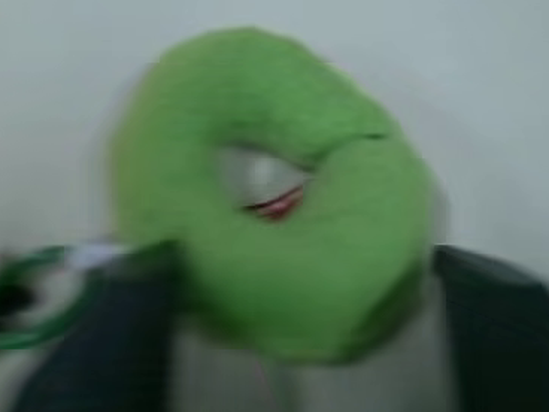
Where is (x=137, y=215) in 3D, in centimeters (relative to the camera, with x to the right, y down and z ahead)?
(-2.4, 0.2, 10.4)

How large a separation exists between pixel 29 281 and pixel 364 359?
6.3 centimetres

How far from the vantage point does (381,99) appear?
0.133 metres

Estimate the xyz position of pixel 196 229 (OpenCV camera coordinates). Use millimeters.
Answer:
(-13, 4, 100)

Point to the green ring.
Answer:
(346, 260)

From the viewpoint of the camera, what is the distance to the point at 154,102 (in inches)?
4.39

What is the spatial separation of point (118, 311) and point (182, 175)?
3.5cm

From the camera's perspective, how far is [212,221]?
0.101 m

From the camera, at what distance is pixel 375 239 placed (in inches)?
3.84

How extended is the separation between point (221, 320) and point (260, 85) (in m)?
0.047

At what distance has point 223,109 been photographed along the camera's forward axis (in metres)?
0.115

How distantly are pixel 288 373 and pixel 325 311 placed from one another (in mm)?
19

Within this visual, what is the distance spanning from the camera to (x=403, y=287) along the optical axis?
10.0 centimetres

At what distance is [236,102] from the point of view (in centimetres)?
11.6

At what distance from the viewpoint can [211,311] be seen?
0.098 meters
